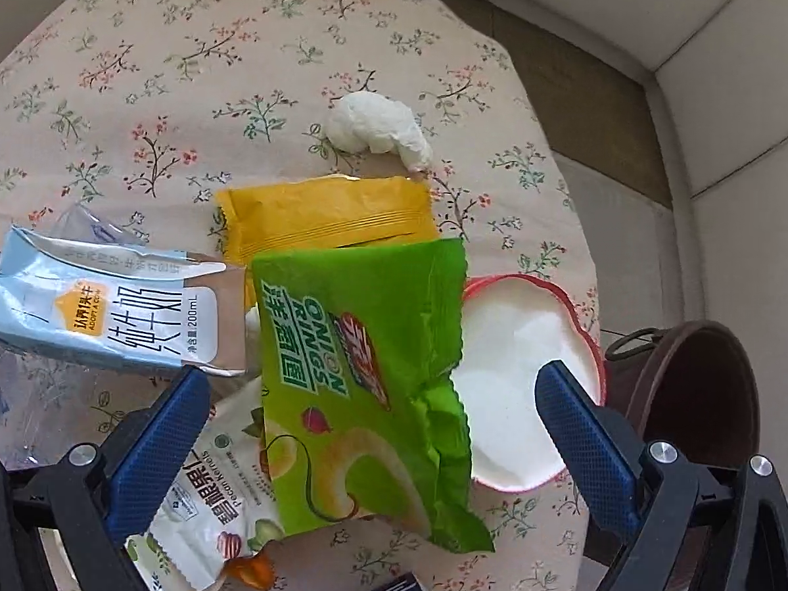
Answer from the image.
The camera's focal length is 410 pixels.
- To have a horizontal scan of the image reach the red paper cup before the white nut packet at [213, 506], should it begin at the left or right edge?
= right
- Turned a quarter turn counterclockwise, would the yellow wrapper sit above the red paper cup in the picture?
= no
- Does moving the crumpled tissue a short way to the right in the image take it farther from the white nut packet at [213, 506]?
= yes
